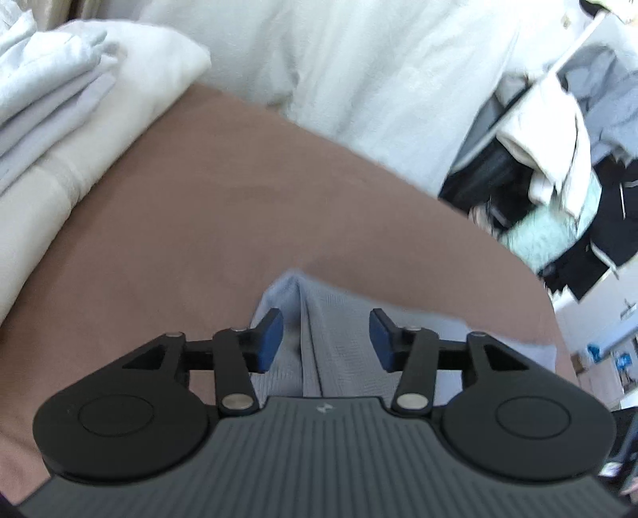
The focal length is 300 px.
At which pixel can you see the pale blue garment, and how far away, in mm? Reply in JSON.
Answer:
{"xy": [343, 342], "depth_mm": 216}

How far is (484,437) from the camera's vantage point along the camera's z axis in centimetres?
4.8

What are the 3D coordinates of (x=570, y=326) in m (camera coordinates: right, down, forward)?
(2.598, 0.725, 2.252)

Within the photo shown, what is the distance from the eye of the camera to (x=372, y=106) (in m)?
0.575

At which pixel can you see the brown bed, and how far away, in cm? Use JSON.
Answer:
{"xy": [223, 207], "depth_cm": 24.5}

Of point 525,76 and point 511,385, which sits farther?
point 525,76

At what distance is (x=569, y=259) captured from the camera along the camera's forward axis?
1.344m

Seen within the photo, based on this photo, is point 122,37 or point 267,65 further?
point 267,65

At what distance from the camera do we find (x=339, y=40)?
17.14 inches

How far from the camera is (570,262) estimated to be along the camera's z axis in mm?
1345

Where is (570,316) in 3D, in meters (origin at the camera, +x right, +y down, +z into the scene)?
(2.592, 0.618, 2.260)

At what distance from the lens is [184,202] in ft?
0.738

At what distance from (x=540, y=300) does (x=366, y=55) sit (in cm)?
75.6

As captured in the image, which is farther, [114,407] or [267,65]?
[267,65]

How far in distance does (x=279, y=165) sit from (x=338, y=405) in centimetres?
30.1

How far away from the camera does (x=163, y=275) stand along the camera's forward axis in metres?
0.183

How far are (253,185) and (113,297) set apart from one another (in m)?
0.173

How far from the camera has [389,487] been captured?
0.039 meters

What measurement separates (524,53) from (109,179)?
1.207 metres
